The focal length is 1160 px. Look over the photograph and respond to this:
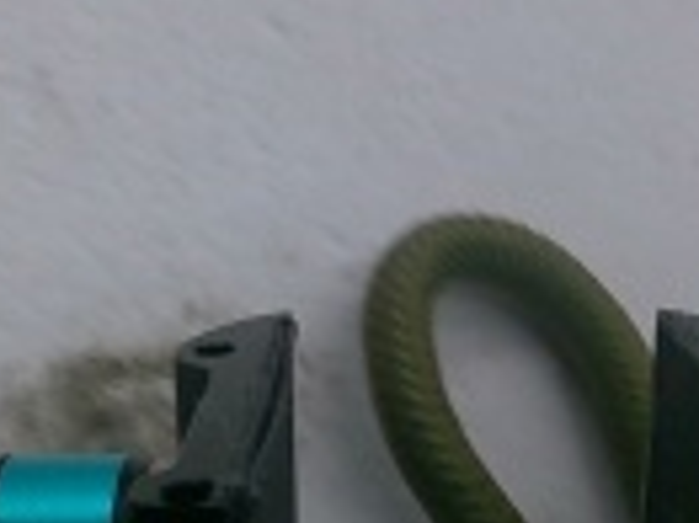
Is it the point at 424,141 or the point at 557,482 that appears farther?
the point at 424,141

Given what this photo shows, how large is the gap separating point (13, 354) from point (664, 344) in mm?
66

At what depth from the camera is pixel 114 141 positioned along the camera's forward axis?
0.137m

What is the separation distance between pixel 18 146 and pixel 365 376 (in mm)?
48

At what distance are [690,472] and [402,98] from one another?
6.7 cm

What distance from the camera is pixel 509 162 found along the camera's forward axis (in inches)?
5.57

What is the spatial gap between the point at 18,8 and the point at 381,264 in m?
0.056

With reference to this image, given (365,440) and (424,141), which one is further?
(424,141)

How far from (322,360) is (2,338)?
0.034 m

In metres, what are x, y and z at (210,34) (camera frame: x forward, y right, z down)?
(0.147, -0.017, -0.027)

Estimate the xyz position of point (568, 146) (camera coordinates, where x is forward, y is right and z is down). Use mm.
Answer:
(144, 27, -14)

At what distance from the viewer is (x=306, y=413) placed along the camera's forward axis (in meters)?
0.122

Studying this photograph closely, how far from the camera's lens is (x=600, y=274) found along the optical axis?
5.28 inches

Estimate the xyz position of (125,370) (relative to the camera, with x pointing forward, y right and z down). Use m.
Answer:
(0.122, -0.023, 0.012)

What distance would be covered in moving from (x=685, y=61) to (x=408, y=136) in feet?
0.129

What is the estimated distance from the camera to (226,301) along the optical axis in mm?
128

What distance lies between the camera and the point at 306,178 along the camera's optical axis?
0.137 metres

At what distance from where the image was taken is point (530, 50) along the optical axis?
0.151 meters

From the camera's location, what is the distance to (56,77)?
0.463 ft

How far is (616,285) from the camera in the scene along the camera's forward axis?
0.134 metres
